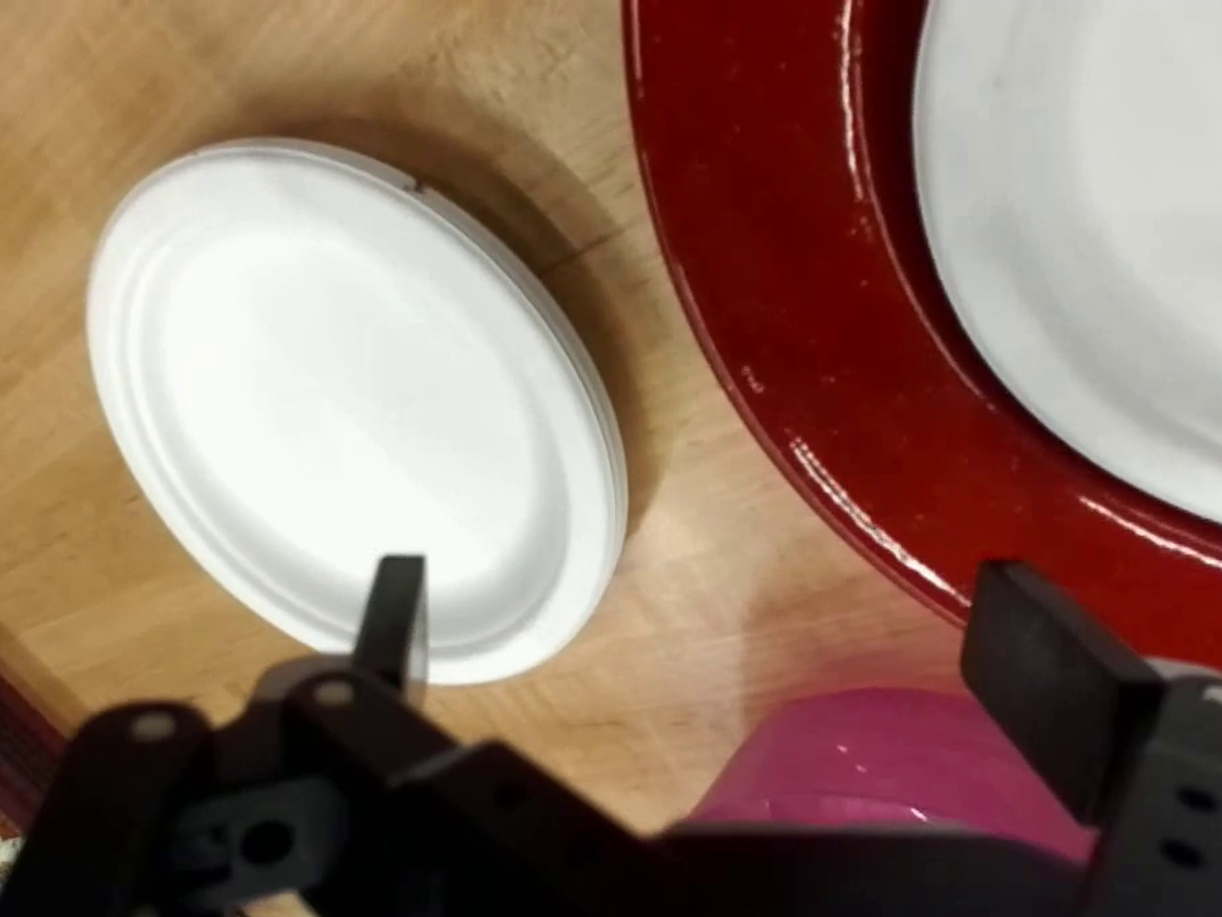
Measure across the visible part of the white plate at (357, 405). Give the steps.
Physical size ~ 14.6 cm
Opposite edges: (135, 188), (578, 631)
Apparent size = sqrt((578 - 135)**2 + (631 - 188)**2) = 626 px
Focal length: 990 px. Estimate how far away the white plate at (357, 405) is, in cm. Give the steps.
Depth = focal length * physical size / apparent size = 990 * 14.6 / 626 = 23.1 cm
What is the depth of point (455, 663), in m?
0.27
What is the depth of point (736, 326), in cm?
17.6
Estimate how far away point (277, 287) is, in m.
0.24
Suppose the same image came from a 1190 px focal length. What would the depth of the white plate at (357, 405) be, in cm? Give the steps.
Depth = focal length * physical size / apparent size = 1190 * 14.6 / 626 = 27.8 cm
